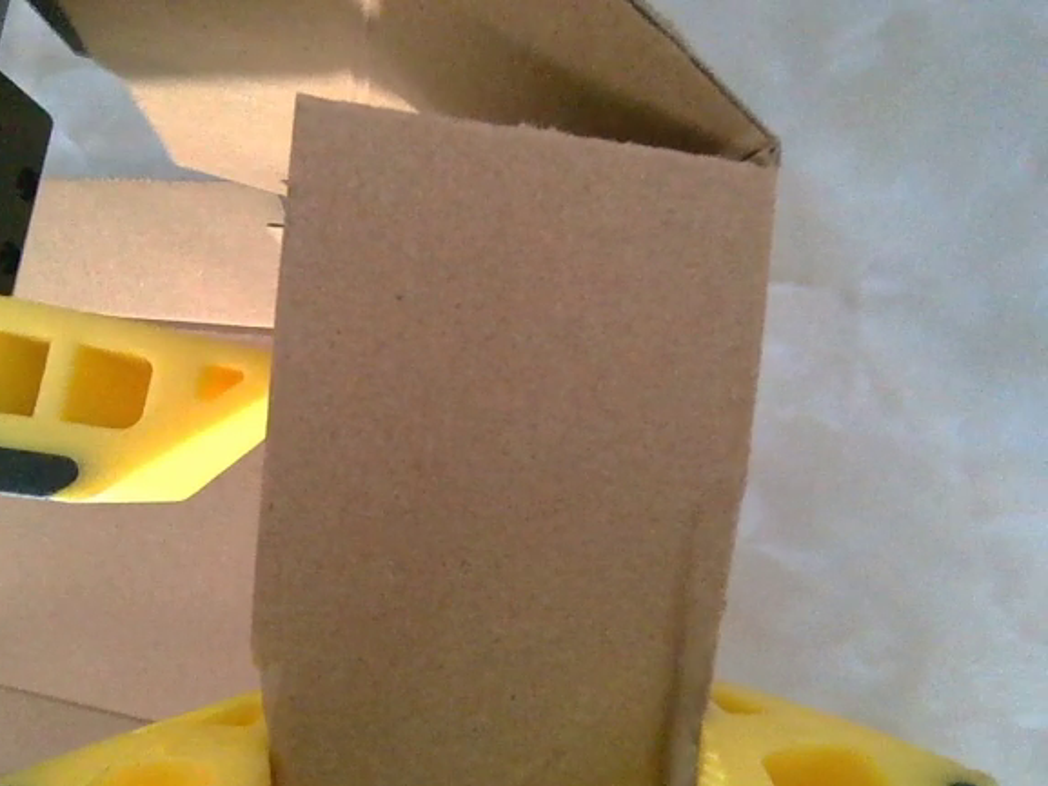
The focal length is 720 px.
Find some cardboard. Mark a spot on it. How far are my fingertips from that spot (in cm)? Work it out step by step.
Where the fingertips would meet: at (471, 713), depth ≈ 9.3 cm
Cardboard: at (522, 309), depth ≈ 6.9 cm
Ahead = object depth − fingertip depth = 6.9 − 9.3 = -2.4 cm
Right of the fingertips ≈ 0.5 cm
Down from the fingertips ≈ -4.8 cm
Total distance = √(ahead² + right² + down²) = √((-2.4)² + 0.5² + (-4.8)²) = 5.4 cm
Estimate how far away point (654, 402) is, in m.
0.07
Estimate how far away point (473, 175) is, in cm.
6.8
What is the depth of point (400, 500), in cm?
6.9
